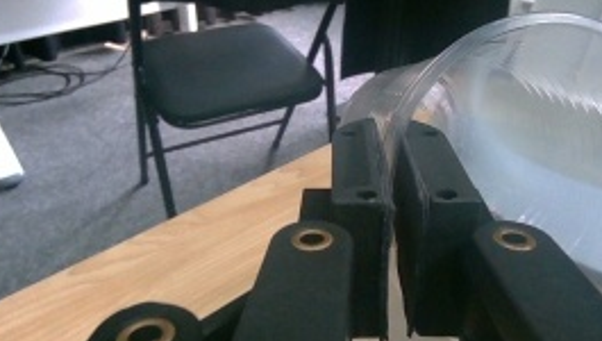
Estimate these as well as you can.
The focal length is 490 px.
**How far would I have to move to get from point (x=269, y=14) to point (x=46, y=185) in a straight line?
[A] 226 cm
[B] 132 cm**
B

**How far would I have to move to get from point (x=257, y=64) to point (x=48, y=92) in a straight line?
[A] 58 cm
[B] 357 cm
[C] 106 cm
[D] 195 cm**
C

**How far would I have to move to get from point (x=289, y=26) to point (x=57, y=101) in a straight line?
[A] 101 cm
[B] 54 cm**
A

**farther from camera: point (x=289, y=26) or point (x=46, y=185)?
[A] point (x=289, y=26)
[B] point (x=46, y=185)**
A

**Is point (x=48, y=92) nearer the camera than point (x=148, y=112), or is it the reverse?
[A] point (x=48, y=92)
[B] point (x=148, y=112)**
B

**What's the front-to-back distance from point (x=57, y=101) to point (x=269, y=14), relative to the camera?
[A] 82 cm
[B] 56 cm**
B

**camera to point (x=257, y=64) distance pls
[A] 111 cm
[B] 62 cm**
A

